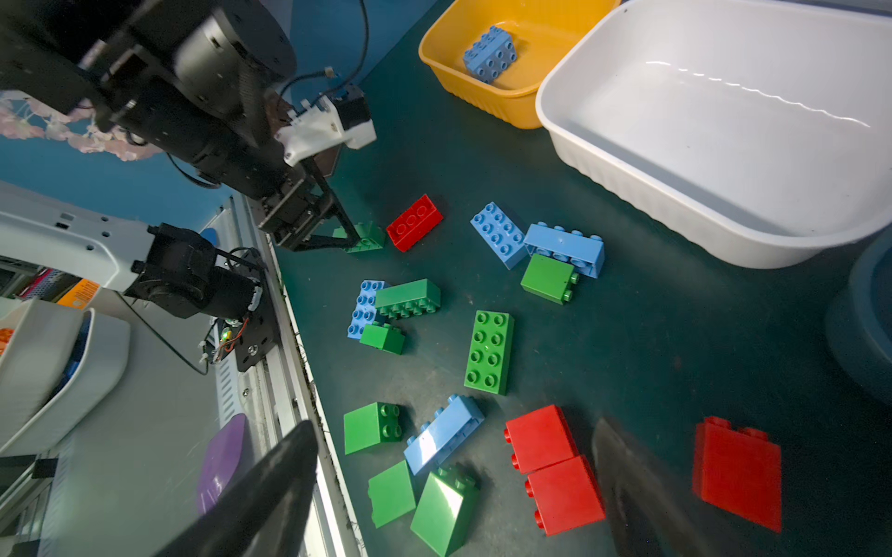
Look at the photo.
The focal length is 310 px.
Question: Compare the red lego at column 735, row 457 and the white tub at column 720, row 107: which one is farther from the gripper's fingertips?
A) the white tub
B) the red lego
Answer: A

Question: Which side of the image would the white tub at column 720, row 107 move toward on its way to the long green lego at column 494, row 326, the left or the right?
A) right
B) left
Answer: B

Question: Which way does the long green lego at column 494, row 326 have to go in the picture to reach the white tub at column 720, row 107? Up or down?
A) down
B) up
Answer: B

